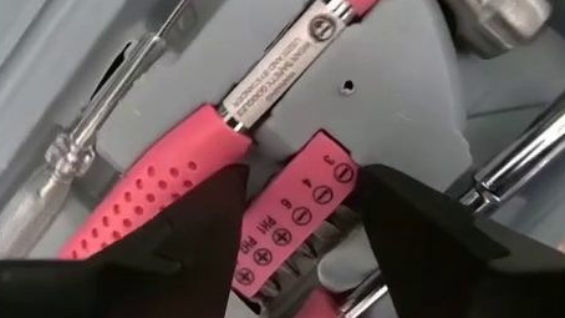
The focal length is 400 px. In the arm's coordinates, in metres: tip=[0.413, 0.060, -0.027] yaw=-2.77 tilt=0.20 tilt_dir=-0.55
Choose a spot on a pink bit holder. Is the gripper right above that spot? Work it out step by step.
Pink bit holder: pixel (295, 211)
Where the gripper would land: (303, 175)
Error right in the image: about -0.002 m
Error up in the image: about -0.002 m
Image right, in the arm's axes = (cos(yaw), sin(yaw)) = (cos(-2.77), sin(-2.77)) = (-0.932, -0.363)
Image up, in the arm's axes = (-sin(yaw), cos(yaw)) = (0.363, -0.932)
Move = error right * image right + error up * image up = -0.002 * (-0.932, -0.363) + (-0.002) * (0.363, -0.932) = (0.001, 0.003) m
New position = tip + move = (0.413, 0.060) + (0.001, 0.003) = (0.414, 0.063) m
Distance to move = sqrt(0.001^2 + 0.003^2) = 0.003 m
Lined up (within 0.02 m)? 0.003 < 0.02, so yes
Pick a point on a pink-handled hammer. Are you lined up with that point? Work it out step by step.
Pink-handled hammer: pixel (276, 81)
Where the gripper would land: (303, 175)
Error right in the image: about -0.006 m
Error up in the image: about 0.028 m
Image right, in the arm's axes = (cos(yaw), sin(yaw)) = (cos(-2.77), sin(-2.77)) = (-0.932, -0.363)
Image up, in the arm's axes = (-sin(yaw), cos(yaw)) = (0.363, -0.932)
Move = error right * image right + error up * image up = -0.006 * (-0.932, -0.363) + 0.028 * (0.363, -0.932) = (0.016, -0.024) m
New position = tip + move = (0.413, 0.060) + (0.016, -0.024) = (0.429, 0.036) m
Distance to move = sqrt(0.016^2 + (-0.024)^2) = 0.029 m
Lined up (within 0.02 m)? 0.029 >= 0.02, so no
